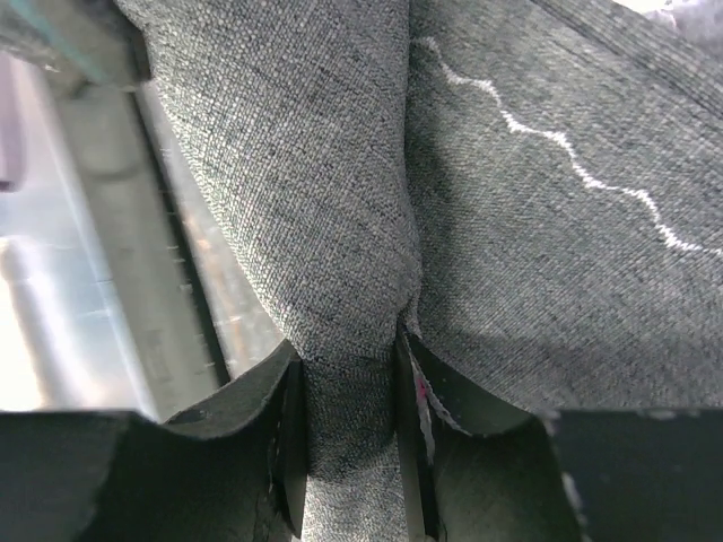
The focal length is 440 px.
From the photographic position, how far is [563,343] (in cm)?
11.7

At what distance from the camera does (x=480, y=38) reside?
0.11 metres

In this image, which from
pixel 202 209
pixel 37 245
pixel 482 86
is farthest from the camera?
pixel 37 245

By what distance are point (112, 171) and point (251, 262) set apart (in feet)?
0.73

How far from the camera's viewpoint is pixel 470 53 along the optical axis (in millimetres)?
112

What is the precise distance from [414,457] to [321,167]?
6.9 cm

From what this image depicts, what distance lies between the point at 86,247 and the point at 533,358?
1.167 ft

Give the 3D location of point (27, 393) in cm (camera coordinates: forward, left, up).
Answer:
(57.6, 43.7, -16.0)

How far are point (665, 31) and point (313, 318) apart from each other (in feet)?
0.32

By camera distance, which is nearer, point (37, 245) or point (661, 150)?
point (661, 150)

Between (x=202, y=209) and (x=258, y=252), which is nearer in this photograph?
(x=258, y=252)

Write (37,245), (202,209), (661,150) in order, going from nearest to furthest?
(661,150), (202,209), (37,245)

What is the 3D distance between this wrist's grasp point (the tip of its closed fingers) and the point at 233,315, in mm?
106

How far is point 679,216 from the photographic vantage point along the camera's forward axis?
0.09 metres

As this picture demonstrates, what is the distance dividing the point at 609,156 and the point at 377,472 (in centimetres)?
10.1

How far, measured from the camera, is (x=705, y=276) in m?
0.09

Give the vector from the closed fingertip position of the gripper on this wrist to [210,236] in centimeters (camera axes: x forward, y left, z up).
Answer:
(7.7, 7.4, 3.9)

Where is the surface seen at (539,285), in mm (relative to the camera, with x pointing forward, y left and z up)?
(118, -48, -3)

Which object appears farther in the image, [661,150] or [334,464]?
[334,464]

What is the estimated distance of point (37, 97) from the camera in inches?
13.15

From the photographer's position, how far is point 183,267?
10.11 inches

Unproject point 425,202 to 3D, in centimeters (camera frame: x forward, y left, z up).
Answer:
(13.2, -2.0, 2.1)

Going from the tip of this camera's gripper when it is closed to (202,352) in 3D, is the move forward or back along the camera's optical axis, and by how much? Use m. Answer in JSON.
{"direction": "forward", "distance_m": 0.120}

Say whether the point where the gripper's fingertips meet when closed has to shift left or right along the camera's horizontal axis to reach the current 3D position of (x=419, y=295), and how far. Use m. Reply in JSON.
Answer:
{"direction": "right", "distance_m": 0.020}

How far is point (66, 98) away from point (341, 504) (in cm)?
32.1

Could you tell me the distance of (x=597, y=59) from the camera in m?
0.10

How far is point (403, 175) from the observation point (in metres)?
0.12
